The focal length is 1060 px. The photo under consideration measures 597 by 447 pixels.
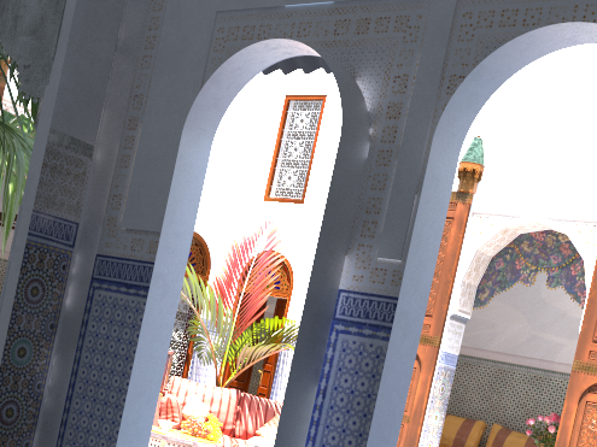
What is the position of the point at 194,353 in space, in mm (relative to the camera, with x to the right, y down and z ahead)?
(-926, 1161, 9367)

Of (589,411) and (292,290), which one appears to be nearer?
(589,411)

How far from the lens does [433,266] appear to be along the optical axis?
9.83 feet

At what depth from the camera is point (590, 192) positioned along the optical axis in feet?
25.6

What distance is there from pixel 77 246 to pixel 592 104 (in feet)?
16.5

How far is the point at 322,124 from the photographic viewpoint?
9.47 meters

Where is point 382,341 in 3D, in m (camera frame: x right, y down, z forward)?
(0.24, 0.34, 3.05)

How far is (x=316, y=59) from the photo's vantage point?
4.40 m

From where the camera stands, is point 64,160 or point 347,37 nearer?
point 347,37

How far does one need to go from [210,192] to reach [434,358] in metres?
2.56

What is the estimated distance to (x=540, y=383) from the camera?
10122 millimetres

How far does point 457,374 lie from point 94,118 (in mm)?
7317

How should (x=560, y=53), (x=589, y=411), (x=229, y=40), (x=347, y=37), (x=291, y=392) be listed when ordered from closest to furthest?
(x=291, y=392) → (x=347, y=37) → (x=229, y=40) → (x=589, y=411) → (x=560, y=53)

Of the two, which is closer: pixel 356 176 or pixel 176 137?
pixel 356 176

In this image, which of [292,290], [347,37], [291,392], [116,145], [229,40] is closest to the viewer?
[291,392]

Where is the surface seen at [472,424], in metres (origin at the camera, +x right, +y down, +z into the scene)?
(1.69, 1.95, 10.23)

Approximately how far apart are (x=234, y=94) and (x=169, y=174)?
1.20ft

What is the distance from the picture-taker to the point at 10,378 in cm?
378

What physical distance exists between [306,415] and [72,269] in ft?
4.24

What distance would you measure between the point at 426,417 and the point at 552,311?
2.62 metres

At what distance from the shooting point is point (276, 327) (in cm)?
890

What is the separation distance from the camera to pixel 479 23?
3.11 meters

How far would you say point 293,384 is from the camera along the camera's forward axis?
306 cm
